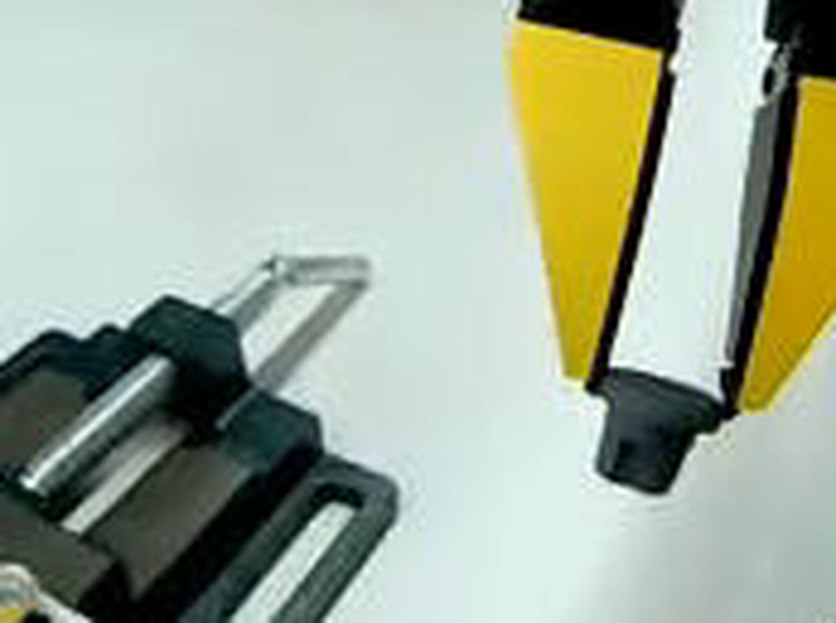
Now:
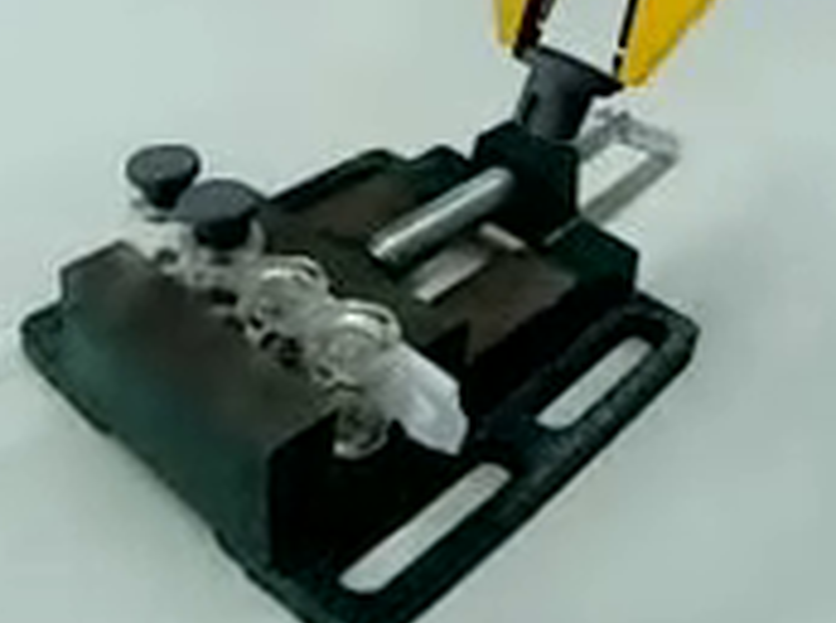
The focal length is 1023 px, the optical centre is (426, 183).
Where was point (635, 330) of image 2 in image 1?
[330, 499]
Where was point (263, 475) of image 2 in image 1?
out of view
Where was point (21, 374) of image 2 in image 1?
out of view
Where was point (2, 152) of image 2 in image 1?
out of view
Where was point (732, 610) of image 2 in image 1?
out of view
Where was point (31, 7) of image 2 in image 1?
out of view
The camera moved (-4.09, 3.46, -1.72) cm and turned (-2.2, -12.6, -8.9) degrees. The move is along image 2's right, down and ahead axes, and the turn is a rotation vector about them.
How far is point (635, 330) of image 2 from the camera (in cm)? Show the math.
In image 1: (330, 499)
Lens distortion: too large to triangulate
Depth ≈ 30.2 cm
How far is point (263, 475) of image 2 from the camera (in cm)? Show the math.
In image 1: out of view, so can't triangulate
Depth ≈ 19.8 cm
